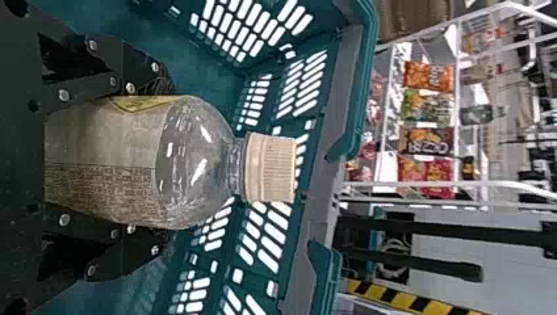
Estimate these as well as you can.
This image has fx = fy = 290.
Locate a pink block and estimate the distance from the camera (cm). No pink block visible.
For this image, determine the depth of the bottle at <189, 163>. 13 centimetres.
Tell me the distance from the camera to the basket wall at <357, 84>. 28 centimetres.
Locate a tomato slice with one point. No tomato slice in view.
Please verify whether the lens is less than 5.3 centimetres from point <262, 160>. True or false? False.
